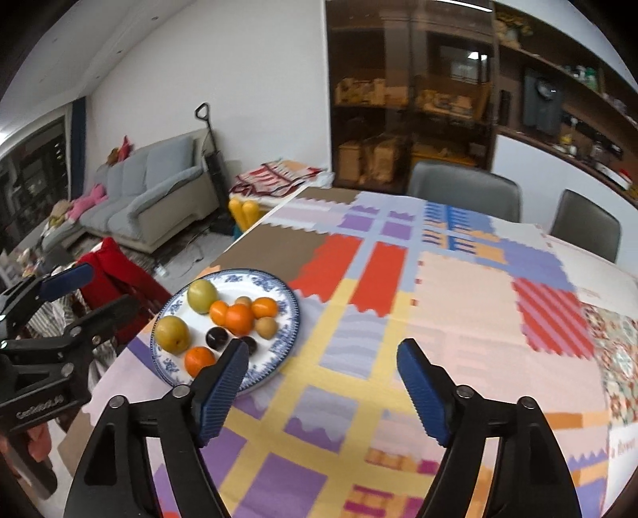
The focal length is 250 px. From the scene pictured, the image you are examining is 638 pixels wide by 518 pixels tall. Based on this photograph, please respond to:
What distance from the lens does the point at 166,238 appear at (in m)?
1.641

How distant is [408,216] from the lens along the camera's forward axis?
1.764 ft

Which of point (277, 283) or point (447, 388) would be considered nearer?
point (447, 388)

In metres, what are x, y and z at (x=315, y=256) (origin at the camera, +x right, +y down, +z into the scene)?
(-0.014, -0.033, 0.428)

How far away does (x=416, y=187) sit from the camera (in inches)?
25.22

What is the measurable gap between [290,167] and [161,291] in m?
1.285

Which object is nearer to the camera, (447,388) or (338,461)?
(447,388)

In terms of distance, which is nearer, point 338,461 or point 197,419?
point 197,419

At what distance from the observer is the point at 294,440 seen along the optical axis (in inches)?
7.80

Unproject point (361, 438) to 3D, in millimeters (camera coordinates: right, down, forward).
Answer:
(37, 158, 198)

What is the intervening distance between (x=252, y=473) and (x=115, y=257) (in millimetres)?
493

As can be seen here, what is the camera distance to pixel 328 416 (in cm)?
21.8

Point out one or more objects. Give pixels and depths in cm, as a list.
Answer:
- patchwork cloth [438,299]: 33.4 cm
- blue-and-white plate [285,330]: 29.2 cm

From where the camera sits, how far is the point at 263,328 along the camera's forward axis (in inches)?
11.07

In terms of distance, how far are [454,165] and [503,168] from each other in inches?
19.58

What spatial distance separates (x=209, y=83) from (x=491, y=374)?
2.335 metres

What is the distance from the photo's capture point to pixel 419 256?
0.418m

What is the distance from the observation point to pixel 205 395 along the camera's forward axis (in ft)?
0.228
